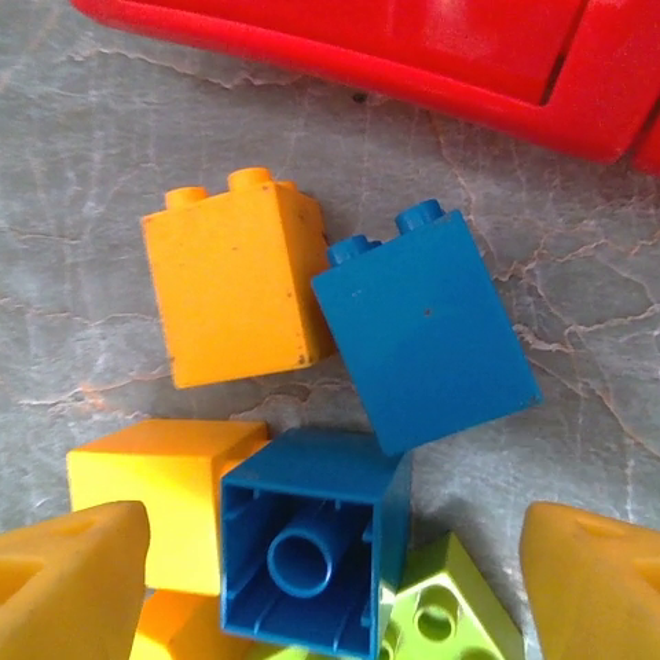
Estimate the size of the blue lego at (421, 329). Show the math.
Real span ≈ 3.8 cm
Endpoints: (384, 244), (465, 428)
Apparent span = √((465 − 384)² + (428 − 244)²) = 201 px
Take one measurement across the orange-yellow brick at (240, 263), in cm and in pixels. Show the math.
Real span ≈ 3.8 cm
Endpoints: (226, 192), (262, 373)
Apparent span = √((262 − 226)² + (373 − 192)²) = 185 px
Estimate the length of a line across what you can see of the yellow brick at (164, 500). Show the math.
Real span ≈ 4.3 cm
Endpoints: (162, 589), (167, 420)
Apparent span = √((167 − 162)² + (589 − 420)²) = 169 px
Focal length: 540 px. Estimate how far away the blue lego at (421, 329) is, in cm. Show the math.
Distance from the camera = focal length × real span / apparent span = 540 × 3.8 / 201 = 10.2 cm
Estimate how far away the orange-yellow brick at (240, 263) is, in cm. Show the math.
Distance from the camera = focal length × real span / apparent span = 540 × 3.8 / 185 = 11.1 cm
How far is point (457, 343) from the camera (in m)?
0.10
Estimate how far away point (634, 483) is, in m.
0.12
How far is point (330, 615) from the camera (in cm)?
10.5
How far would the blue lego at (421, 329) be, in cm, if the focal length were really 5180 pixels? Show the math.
Distance from the camera = focal length × real span / apparent span = 5180 × 3.8 / 201 = 97.9 cm
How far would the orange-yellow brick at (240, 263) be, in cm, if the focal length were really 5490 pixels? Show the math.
Distance from the camera = focal length × real span / apparent span = 5490 × 3.8 / 185 = 112.8 cm
